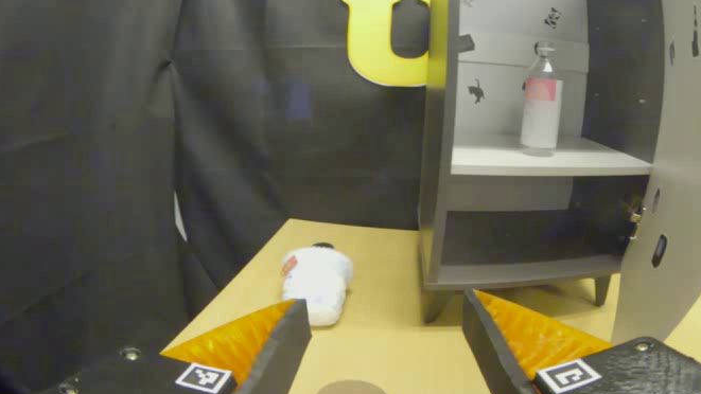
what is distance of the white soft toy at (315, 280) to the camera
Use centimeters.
60.7 cm.
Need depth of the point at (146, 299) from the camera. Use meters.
0.893 m.
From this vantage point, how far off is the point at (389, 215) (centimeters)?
It's about 100.4 cm away.
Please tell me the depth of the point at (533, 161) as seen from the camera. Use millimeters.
463 mm, roughly.
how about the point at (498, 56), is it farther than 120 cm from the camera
no
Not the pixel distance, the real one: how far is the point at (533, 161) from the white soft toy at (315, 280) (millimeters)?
The distance is about 437 mm.
